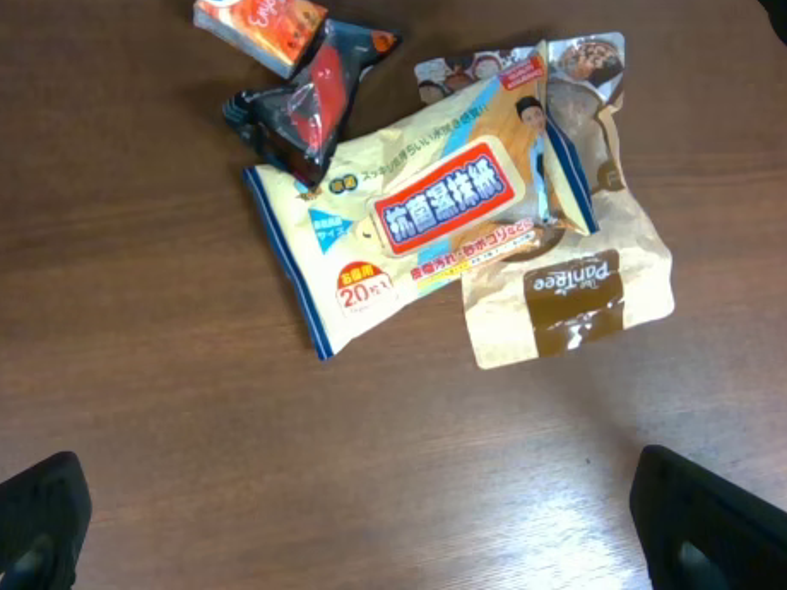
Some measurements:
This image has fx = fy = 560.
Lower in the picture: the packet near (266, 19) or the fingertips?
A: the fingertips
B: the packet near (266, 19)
A
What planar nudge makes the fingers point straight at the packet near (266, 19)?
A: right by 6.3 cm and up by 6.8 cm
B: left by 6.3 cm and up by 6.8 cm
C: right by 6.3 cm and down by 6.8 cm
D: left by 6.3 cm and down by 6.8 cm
B
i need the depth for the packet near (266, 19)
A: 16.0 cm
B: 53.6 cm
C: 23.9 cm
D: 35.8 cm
D
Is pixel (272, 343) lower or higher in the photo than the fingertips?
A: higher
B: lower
A
